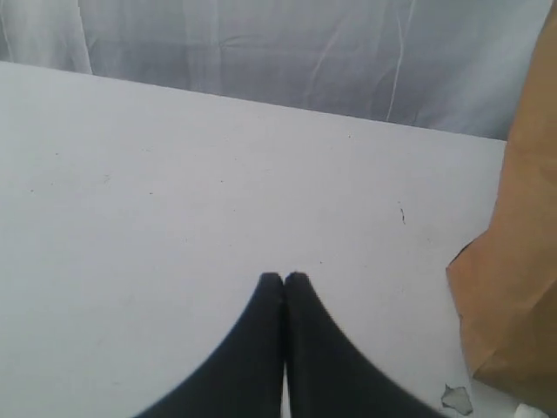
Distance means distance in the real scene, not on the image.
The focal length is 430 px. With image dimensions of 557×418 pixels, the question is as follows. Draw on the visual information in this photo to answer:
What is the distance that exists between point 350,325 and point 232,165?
26.3cm

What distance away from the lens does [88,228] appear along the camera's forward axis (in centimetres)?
40.5

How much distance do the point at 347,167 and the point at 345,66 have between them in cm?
29.3

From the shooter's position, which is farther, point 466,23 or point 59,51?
point 59,51

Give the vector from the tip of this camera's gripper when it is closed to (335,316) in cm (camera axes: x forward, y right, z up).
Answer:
(22.7, 4.5, -7.0)

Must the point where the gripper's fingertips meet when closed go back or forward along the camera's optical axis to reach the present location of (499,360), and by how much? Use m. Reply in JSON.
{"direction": "forward", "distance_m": 0.165}

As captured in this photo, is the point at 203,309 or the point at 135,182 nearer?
the point at 203,309

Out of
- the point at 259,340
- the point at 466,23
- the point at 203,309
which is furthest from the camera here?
the point at 466,23

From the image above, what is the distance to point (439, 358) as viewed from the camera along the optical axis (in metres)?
0.326

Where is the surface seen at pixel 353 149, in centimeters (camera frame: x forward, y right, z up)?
(61.0, 10.9, 5.8)

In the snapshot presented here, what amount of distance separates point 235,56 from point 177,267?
533 millimetres

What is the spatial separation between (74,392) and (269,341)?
250mm

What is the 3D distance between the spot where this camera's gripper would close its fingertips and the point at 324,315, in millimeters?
31

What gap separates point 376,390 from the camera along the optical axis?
0.065 m

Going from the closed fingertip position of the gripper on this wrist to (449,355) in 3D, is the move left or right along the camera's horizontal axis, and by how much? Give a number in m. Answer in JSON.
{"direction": "right", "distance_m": 0.129}

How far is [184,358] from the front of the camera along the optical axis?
0.985 ft

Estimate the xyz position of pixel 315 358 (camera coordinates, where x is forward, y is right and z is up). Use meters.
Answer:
(0.075, 0.007, -0.029)

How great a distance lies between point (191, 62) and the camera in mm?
821

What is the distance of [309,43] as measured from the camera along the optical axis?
30.17 inches

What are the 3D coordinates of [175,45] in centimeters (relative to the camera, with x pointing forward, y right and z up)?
(80.7, -19.1, 27.0)

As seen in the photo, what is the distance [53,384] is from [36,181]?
0.832 ft

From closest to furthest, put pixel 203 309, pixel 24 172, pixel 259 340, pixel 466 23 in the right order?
pixel 259 340 < pixel 203 309 < pixel 24 172 < pixel 466 23

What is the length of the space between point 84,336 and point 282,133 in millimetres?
397

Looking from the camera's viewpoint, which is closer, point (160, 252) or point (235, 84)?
point (160, 252)

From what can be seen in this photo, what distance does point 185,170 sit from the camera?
0.510 m

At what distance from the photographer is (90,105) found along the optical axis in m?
0.633

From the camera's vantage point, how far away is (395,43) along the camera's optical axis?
742 millimetres
